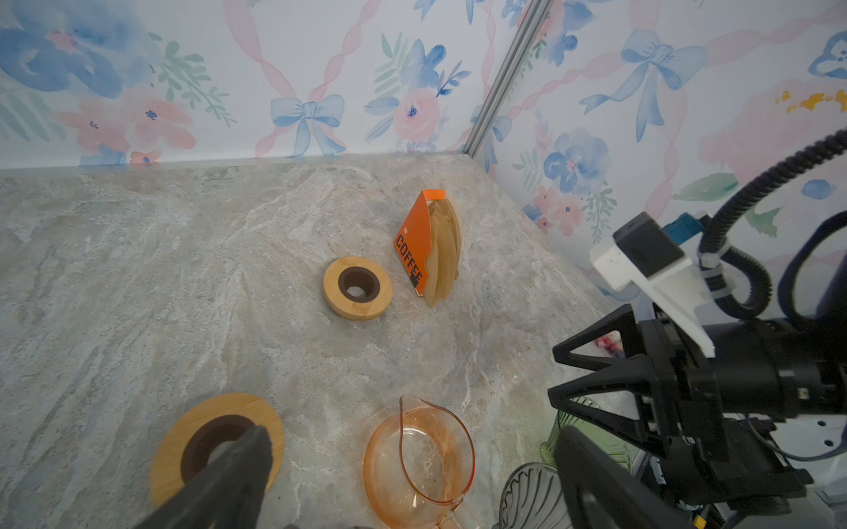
Lateral shift needed to align the end effector with the filters located at 442,247, in centimetres?
Answer:
Right by 4 centimetres
Tell me the along-axis distance from the gripper's tips to the filters located at 442,247. I need it in centimetres.
Answer:
Roughly 35 centimetres
